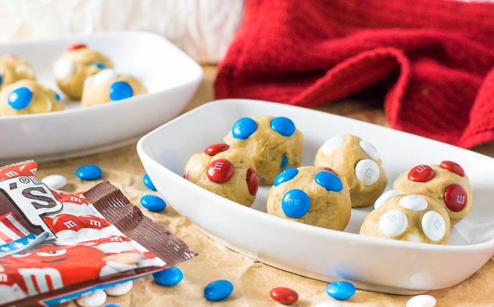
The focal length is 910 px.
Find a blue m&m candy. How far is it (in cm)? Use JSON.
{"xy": [168, 276], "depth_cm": 41.7}
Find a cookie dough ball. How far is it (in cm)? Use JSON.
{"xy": [408, 219], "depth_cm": 40.8}
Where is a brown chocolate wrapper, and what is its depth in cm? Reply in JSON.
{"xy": [137, 224], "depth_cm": 43.9}
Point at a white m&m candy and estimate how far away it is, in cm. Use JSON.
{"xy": [413, 202], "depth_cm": 41.4}
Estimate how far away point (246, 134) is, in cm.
49.3
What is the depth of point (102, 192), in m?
0.465
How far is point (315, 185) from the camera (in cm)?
43.1
